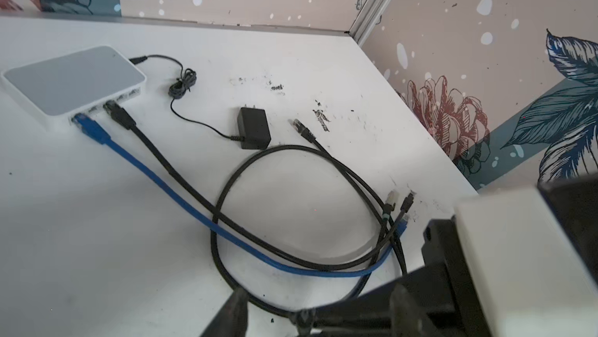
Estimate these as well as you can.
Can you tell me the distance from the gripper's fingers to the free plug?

Around 330 mm to the free plug.

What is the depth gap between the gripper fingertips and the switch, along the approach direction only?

212 mm along the approach axis.

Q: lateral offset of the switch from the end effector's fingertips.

Best guess: 249 mm to the left.

